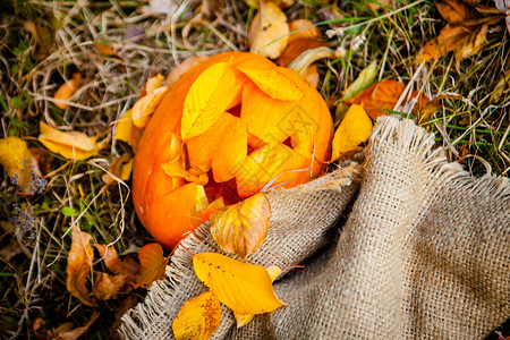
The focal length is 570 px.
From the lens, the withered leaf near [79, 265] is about 21.1 inches away.
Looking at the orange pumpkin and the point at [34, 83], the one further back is the point at [34, 83].
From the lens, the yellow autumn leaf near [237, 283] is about 17.4 inches away.
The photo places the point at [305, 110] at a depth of 18.6 inches.
